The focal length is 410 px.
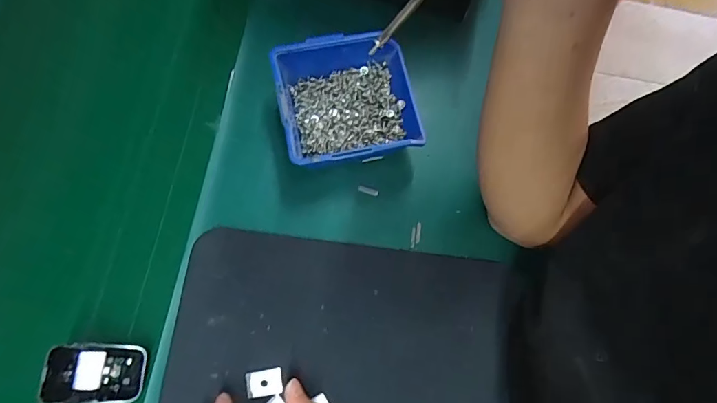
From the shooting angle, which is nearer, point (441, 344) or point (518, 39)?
point (518, 39)

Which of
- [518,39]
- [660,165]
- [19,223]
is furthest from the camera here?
[19,223]

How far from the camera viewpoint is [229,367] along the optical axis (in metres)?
0.348

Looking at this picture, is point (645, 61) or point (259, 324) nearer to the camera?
point (259, 324)

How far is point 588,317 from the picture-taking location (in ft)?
0.882

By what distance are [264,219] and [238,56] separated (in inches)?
6.92

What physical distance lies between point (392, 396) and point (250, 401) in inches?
4.67

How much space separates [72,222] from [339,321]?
0.283m

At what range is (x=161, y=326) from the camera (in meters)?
0.356

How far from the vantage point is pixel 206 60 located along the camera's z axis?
0.446m

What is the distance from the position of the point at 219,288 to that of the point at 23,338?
7.55 inches

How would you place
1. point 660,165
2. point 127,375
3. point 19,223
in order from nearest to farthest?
point 660,165 < point 127,375 < point 19,223

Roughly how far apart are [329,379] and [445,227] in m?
0.173

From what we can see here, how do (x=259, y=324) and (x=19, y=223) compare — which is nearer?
(x=259, y=324)

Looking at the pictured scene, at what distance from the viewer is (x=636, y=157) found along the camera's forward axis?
10.33 inches

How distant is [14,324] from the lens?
38.2 cm

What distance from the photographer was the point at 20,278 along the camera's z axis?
1.294 feet

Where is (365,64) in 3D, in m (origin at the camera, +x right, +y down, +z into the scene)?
(0.006, -0.132, 0.401)

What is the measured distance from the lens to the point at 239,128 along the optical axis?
399 millimetres

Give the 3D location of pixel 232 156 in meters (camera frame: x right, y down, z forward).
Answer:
(-0.120, -0.043, 0.394)

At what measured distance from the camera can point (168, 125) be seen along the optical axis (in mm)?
427

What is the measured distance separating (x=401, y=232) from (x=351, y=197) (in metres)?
0.058

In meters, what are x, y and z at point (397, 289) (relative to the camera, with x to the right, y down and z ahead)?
(0.035, 0.080, 0.375)
